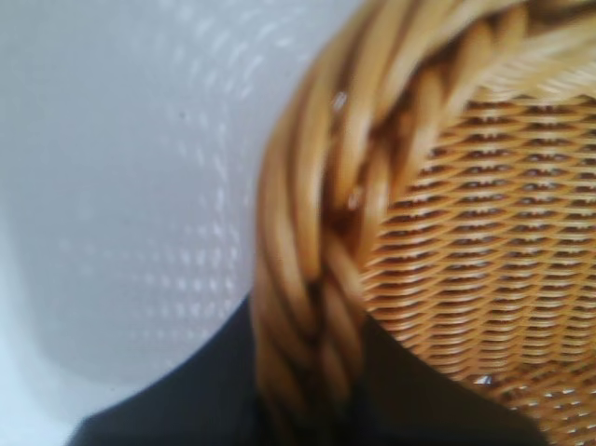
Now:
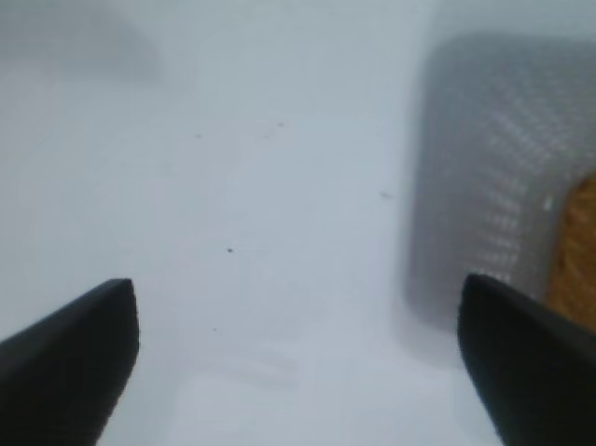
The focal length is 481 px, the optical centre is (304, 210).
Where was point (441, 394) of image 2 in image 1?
out of view
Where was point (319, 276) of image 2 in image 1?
out of view
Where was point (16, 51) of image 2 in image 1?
out of view
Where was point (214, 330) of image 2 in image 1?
out of view
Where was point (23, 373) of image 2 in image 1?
on the gripper
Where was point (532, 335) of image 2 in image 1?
on the gripper
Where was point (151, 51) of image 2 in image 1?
out of view
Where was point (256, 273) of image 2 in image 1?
out of view
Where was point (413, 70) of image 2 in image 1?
out of view
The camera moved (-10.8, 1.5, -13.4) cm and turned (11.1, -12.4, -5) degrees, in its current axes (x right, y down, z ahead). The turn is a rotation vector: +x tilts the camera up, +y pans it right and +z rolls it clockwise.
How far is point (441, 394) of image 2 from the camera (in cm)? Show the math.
In image 1: out of view, so can't triangulate
Depth: about 30.8 cm
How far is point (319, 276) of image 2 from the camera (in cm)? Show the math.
In image 1: out of view, so can't triangulate
Depth: about 28.7 cm
